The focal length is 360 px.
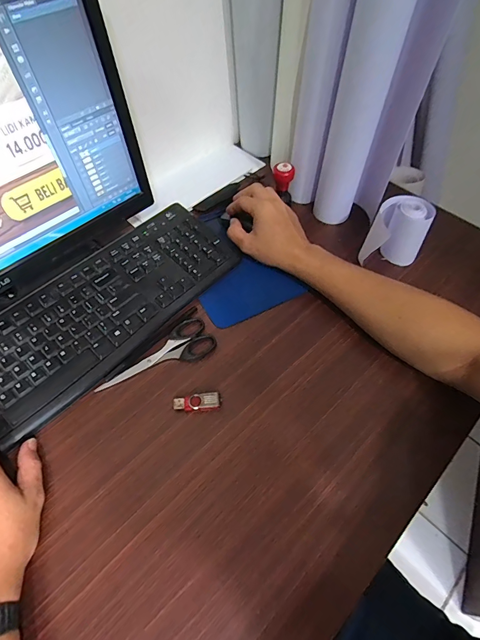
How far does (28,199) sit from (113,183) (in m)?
0.10

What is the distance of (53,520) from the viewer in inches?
14.10

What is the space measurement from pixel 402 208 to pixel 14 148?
464 millimetres

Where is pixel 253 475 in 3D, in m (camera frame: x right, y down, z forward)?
(0.014, 0.166, 0.387)

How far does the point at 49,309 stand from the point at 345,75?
1.543 ft

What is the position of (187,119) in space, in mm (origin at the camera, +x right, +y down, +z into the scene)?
(-95, -362, 656)

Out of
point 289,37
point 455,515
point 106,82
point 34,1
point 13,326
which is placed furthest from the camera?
point 455,515

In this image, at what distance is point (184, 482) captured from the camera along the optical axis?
0.39 meters

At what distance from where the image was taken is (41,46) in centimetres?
32.4

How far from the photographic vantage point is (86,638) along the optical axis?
12.23 inches

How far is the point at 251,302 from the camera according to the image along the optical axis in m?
0.51

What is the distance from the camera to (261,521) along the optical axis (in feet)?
1.20

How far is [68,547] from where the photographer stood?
34.7cm

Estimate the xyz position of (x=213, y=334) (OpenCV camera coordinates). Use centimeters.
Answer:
(-3.5, 2.0, 48.3)

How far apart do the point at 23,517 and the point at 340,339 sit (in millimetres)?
400

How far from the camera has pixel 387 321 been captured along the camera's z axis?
0.44 m

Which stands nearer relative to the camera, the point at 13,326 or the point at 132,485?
the point at 132,485

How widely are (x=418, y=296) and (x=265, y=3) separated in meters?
0.44

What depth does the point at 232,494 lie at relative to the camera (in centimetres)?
38.0

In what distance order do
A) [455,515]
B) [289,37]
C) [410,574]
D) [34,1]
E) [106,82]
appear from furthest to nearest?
1. [455,515]
2. [410,574]
3. [289,37]
4. [106,82]
5. [34,1]

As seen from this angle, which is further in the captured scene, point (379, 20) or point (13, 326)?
point (13, 326)

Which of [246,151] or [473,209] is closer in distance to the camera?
[246,151]

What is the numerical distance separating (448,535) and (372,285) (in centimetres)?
95.9
